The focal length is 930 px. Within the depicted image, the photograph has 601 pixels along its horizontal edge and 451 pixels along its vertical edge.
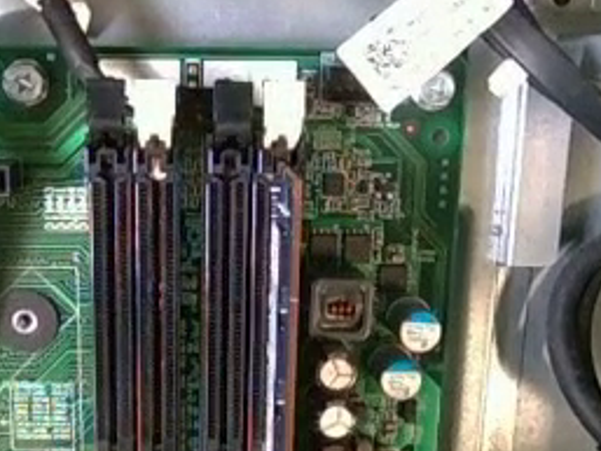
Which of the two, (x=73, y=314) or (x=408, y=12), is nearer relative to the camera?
(x=408, y=12)

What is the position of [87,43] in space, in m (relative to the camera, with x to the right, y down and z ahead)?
(-0.035, -0.030, 0.154)

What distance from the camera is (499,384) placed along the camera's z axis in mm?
195

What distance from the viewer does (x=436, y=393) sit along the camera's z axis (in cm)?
18.1

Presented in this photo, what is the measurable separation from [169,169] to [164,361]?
0.04 metres

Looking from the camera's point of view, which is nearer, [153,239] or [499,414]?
[153,239]

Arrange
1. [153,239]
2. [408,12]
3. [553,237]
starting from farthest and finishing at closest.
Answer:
[553,237] > [153,239] > [408,12]

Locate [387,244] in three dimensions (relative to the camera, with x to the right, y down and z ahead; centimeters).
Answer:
(1.6, 0.4, 17.5)

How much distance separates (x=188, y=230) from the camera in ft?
0.55

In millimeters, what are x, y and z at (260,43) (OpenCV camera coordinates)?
(-8, -33, 173)

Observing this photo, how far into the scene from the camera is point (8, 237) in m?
0.17

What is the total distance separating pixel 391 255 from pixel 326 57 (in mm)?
38

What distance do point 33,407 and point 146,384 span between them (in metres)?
0.02

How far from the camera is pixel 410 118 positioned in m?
0.17

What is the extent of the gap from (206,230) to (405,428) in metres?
0.06

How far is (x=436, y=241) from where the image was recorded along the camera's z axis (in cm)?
17.6

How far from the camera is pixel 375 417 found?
180mm

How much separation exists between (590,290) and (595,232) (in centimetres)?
1.2

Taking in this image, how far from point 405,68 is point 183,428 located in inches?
3.03

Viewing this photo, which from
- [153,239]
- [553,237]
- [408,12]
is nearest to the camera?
[408,12]

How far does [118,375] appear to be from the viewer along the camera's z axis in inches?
6.53

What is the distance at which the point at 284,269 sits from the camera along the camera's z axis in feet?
0.47
